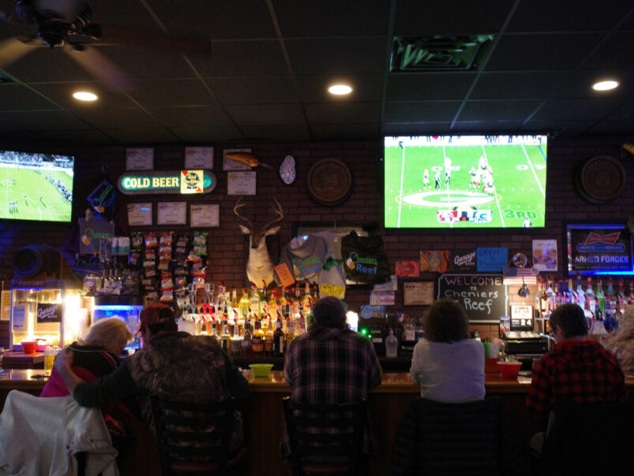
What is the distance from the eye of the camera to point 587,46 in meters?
3.86

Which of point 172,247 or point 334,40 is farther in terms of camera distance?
point 172,247

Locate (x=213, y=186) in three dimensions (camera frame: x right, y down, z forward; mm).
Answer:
(-1205, -602, 6333)

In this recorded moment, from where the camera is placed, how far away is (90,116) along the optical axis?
17.8 ft

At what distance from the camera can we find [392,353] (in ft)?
18.3

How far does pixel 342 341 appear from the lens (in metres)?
3.10

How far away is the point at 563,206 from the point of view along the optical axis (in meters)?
6.14

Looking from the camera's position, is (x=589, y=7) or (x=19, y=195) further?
(x=19, y=195)

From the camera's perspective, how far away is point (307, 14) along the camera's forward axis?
3.41 meters

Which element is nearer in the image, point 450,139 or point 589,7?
point 589,7

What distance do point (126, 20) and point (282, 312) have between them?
137 inches

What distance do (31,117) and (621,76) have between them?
18.0 ft

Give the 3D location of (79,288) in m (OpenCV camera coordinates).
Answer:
(-2.79, 0.59, 6.39)

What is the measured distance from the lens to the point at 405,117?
5.46m

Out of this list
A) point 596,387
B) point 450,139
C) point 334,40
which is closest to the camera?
point 596,387

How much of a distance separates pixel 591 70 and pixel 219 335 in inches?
172

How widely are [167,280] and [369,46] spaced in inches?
145

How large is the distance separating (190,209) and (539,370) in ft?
14.7

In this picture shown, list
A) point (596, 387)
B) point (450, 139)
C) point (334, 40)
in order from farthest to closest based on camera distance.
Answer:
point (450, 139), point (334, 40), point (596, 387)

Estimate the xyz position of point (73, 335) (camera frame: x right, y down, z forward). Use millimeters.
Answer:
(-2778, 1112, 6208)

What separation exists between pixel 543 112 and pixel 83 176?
205 inches

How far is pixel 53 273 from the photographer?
6.37m

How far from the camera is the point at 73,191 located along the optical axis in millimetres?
6289
